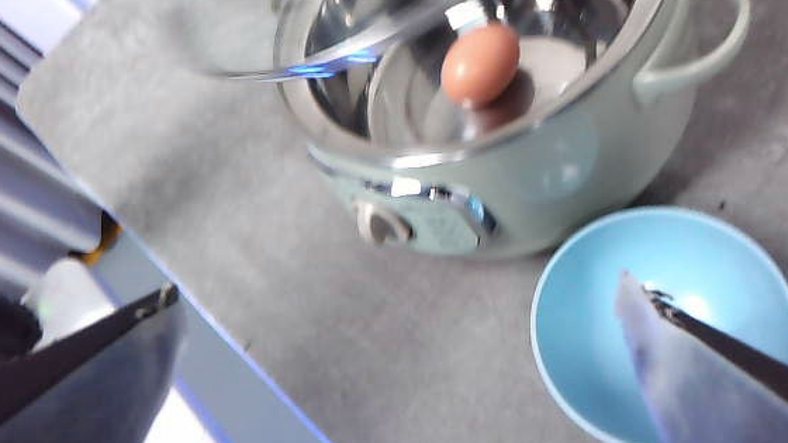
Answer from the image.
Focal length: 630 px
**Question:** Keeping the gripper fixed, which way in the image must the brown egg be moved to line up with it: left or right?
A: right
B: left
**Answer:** B

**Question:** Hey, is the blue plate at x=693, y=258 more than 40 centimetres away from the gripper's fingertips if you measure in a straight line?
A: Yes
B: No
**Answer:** B

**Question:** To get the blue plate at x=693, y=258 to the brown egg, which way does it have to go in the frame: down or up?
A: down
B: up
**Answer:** B

